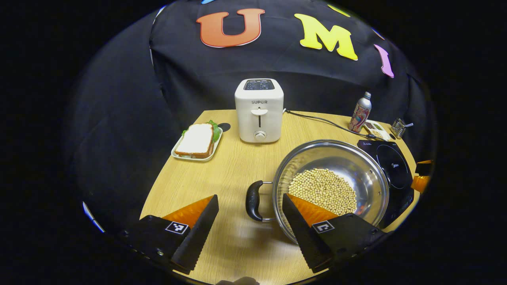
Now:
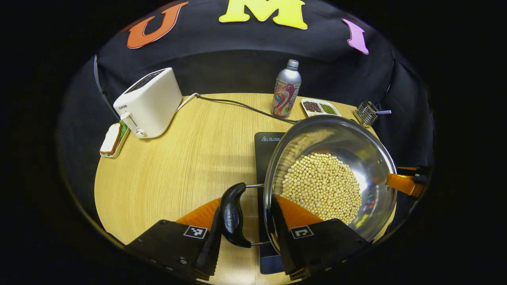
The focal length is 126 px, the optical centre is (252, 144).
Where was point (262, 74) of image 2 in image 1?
[331, 98]
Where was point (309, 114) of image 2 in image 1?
[370, 131]
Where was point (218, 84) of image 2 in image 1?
[298, 103]
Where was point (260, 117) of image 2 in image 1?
[344, 132]
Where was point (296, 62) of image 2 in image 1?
[369, 94]
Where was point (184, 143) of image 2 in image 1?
hidden
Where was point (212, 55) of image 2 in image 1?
[297, 76]
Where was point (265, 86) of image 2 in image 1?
[331, 108]
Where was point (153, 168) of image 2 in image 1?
hidden
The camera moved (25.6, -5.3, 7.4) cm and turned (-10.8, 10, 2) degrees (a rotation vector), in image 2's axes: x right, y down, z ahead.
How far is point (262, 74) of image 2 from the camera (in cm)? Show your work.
In image 1: (331, 98)
Lens distortion: too large to triangulate
Depth by eye ≈ 43.4 cm
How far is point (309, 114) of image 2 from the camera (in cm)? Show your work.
In image 1: (370, 131)
Lens distortion: too large to triangulate
Depth by eye ≈ 33.6 cm
